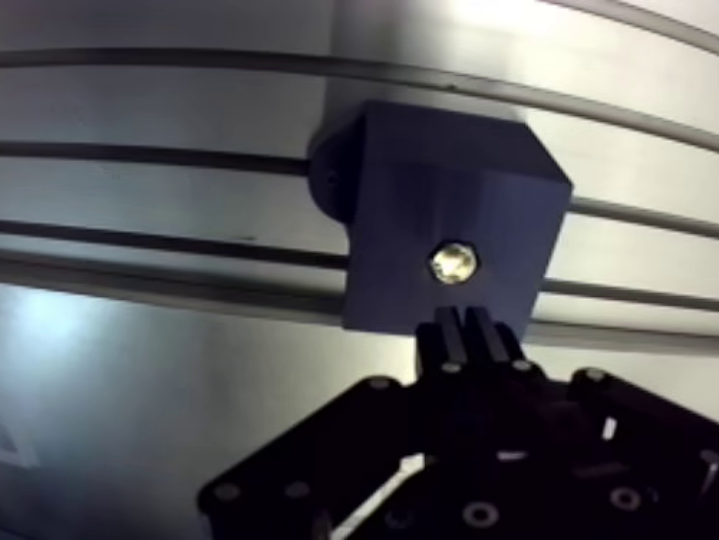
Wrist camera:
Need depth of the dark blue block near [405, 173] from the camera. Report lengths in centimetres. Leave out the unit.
18.1
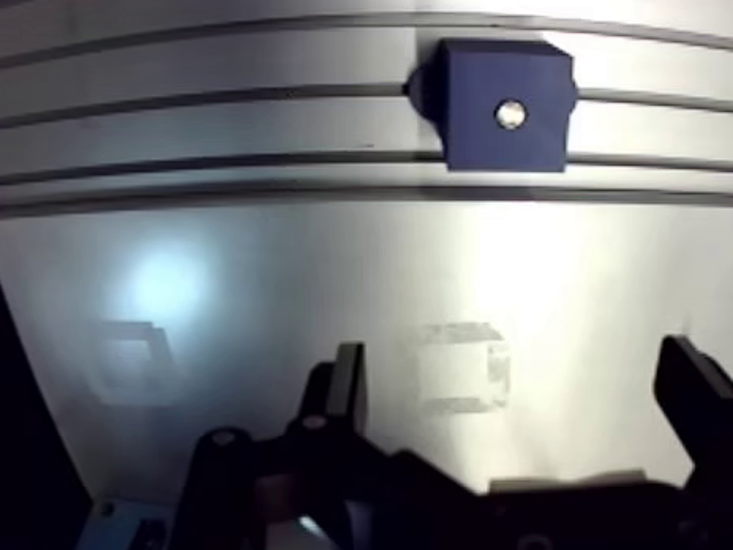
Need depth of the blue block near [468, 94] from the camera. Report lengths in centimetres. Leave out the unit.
34.0
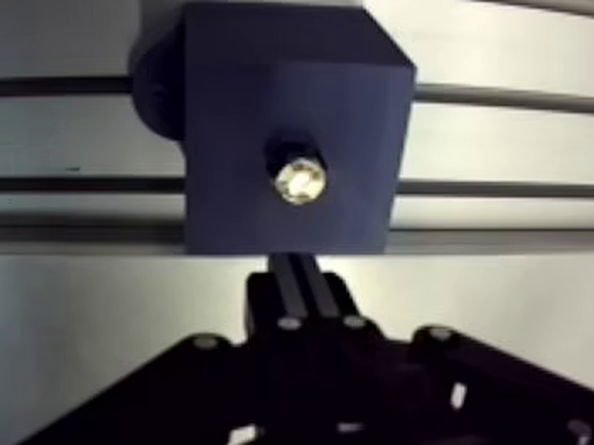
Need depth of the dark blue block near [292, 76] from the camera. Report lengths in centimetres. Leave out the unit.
19.9
